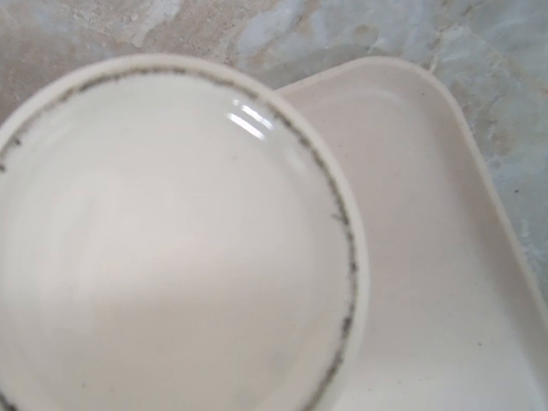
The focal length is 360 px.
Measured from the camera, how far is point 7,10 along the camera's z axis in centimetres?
14.2

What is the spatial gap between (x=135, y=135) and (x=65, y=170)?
15 millimetres

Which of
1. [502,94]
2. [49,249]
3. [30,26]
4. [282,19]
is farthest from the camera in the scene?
[502,94]

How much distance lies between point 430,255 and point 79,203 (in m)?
0.15

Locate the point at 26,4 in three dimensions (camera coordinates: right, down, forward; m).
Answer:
(-0.108, -0.083, 0.146)

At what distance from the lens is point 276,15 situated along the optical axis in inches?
7.09

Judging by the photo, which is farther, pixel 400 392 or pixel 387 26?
pixel 387 26

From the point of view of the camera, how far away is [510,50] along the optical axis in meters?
0.21

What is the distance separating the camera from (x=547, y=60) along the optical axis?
0.706ft

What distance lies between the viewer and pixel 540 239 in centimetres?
19.4

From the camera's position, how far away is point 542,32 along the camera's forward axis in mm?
218

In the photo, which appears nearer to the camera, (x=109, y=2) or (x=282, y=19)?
(x=109, y=2)

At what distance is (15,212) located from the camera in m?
0.05

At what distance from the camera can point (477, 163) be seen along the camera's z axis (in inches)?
6.88

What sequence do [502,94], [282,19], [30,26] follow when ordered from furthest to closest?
[502,94] > [282,19] > [30,26]

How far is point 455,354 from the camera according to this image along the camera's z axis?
0.544 feet

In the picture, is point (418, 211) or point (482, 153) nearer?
point (418, 211)

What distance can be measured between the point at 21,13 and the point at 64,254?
144mm

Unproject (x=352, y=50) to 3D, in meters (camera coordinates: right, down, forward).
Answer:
(0.031, -0.062, 0.187)

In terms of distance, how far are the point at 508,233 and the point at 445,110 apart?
5.2 centimetres

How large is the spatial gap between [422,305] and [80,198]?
0.15m

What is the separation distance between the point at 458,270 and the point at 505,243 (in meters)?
0.02

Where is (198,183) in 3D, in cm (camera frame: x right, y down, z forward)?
(-1.5, -0.4, 6.8)
